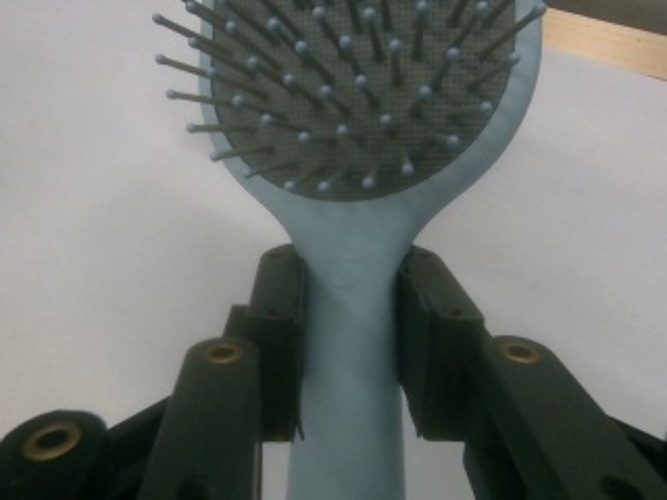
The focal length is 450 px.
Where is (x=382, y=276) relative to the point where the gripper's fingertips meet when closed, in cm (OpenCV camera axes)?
(0.8, -0.1, -2.2)

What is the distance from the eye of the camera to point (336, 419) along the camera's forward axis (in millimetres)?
87

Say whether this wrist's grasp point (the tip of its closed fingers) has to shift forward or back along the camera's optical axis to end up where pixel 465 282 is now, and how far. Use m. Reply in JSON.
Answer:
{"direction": "forward", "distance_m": 0.101}

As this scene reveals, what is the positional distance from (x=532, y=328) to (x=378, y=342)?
5.36 inches

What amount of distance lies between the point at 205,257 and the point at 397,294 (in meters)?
0.152

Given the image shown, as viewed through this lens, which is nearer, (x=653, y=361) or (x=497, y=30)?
(x=497, y=30)

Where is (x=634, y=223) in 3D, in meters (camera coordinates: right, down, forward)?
(0.149, -0.013, 0.234)

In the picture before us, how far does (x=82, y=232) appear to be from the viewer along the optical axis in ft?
0.763

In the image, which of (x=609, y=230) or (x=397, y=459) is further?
(x=609, y=230)

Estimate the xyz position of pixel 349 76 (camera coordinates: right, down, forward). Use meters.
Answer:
(0.003, -0.032, 0.084)

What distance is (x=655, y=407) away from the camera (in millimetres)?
181

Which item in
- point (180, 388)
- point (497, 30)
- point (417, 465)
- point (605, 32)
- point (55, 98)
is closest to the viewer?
point (180, 388)

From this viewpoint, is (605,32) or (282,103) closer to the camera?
(282,103)

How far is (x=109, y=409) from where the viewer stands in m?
0.179

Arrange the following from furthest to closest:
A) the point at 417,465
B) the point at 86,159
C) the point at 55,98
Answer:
the point at 55,98
the point at 86,159
the point at 417,465

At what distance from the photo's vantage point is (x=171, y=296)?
210mm

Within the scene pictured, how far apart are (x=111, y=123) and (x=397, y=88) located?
0.853 feet

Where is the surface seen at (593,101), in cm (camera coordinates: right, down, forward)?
(16.1, -9.3, 29.1)

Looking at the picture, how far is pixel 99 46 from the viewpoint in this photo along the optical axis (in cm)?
34.0

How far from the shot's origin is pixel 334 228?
9.0 cm

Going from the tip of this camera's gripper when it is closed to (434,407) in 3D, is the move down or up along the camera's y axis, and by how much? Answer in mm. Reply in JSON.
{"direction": "down", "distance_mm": 20}

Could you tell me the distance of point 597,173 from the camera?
10.01 inches

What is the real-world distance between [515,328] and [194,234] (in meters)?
0.159

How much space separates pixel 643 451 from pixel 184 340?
171 mm

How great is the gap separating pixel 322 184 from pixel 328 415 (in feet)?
0.147

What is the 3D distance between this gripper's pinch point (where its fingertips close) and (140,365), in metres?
0.123

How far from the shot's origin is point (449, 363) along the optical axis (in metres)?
0.075
